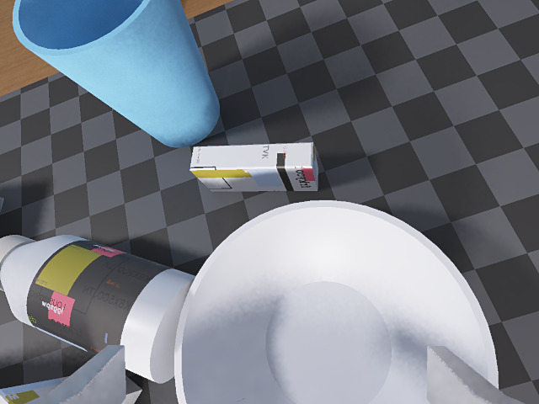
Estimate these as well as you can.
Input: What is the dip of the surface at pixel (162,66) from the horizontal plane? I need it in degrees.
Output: 84
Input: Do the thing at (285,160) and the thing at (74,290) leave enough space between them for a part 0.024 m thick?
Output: Yes
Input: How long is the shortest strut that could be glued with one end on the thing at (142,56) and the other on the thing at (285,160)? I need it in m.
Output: 0.021
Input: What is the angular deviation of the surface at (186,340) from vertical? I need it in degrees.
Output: 10
